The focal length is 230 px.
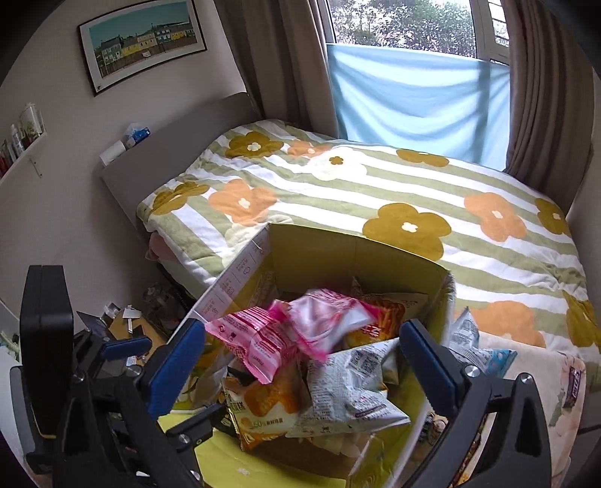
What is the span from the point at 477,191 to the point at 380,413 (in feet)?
3.103

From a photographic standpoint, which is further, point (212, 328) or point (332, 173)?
point (332, 173)

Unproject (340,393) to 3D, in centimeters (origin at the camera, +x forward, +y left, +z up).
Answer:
(16.9, -3.3, -11.6)

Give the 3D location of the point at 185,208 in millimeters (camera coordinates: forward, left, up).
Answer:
(754, 421, 175)

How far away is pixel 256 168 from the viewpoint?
1000mm

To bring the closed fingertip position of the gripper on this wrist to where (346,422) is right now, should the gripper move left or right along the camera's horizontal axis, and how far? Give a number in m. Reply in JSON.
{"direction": "right", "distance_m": 0.037}

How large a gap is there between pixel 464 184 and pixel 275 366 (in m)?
0.976

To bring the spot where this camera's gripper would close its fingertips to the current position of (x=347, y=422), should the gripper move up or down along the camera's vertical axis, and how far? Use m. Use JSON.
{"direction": "down", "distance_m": 0.102}

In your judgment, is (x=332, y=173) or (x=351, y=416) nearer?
(x=351, y=416)

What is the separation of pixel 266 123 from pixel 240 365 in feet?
4.472

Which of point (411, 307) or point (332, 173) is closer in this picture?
point (411, 307)

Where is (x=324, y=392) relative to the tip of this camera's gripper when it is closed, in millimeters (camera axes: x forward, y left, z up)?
(44, -19, -81)

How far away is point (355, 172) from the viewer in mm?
916

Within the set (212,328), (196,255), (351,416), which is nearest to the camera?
(351,416)

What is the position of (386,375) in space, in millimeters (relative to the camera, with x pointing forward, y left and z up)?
(205, -90, -125)

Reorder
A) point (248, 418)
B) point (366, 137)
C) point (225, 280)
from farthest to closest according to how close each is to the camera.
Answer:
point (366, 137) → point (225, 280) → point (248, 418)

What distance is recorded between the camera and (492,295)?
44.2cm

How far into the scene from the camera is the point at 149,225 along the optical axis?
30.31 inches

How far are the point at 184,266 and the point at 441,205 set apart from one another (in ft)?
3.013

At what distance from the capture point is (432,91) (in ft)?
2.854

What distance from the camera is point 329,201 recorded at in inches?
32.57

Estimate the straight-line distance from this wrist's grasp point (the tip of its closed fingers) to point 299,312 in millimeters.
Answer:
109

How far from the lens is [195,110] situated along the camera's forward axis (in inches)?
39.59

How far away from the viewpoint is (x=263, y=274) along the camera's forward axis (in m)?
0.341

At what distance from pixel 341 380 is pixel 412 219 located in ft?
2.135

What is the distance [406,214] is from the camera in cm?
70.8

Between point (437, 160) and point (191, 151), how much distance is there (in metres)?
1.243
